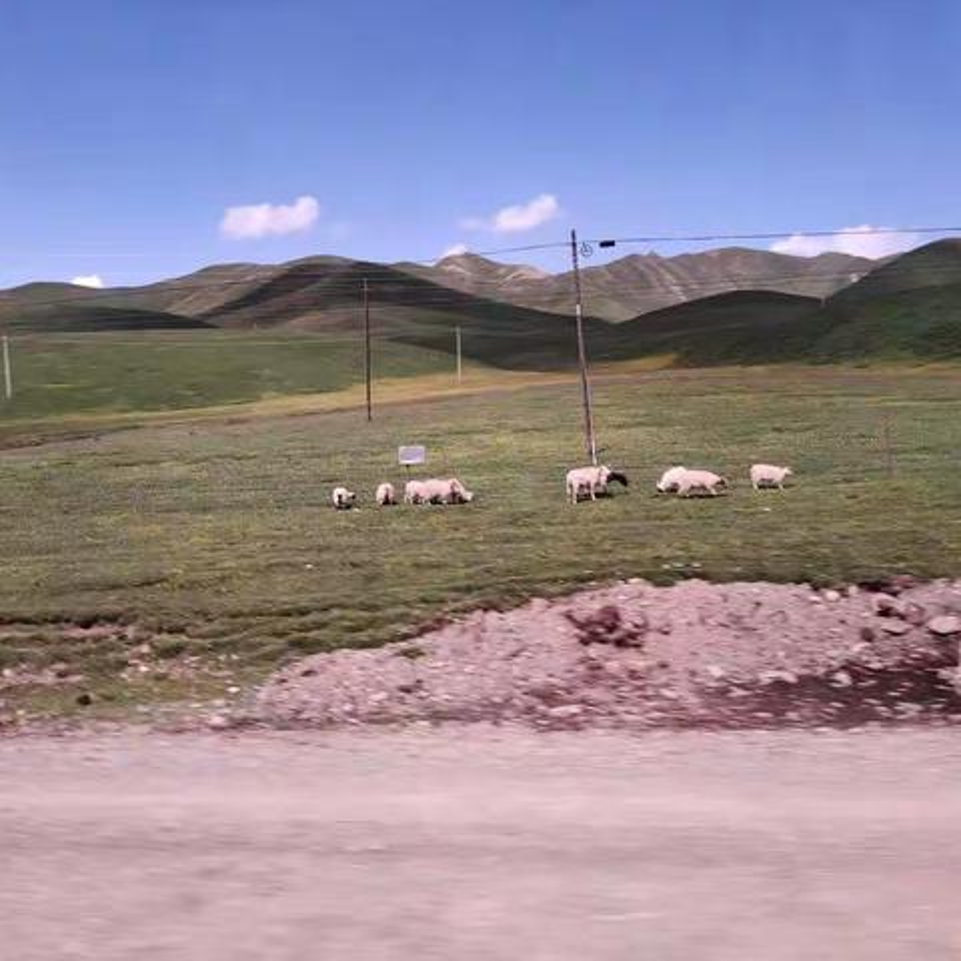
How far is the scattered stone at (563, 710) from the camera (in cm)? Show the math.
Opposite edges: (549, 713), (582, 709)
Actual size: about 33.0 cm
Apparent size = sqrt((582 - 549)^2 + (713 - 709)^2) = 33 px
Focal length: about 1140 px
Depth = focal length * actual size / apparent size = 1140 * 33.0 / 33 = 1140.0 cm
